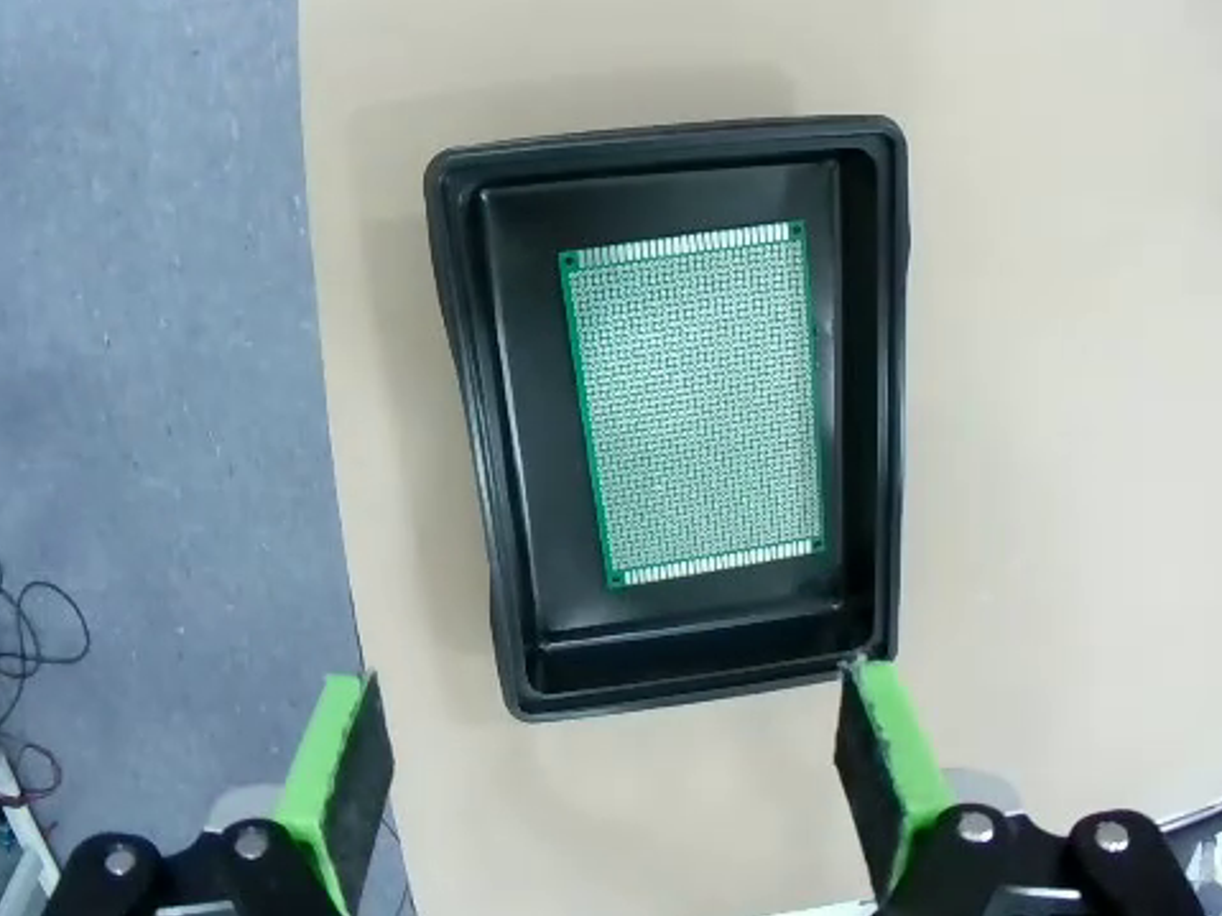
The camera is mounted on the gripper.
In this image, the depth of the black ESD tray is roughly thirty-two centimetres.
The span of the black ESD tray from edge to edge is thirteen centimetres.
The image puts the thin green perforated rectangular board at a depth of twenty-nine centimetres.
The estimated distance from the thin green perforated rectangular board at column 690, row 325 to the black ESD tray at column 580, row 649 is twelve centimetres.
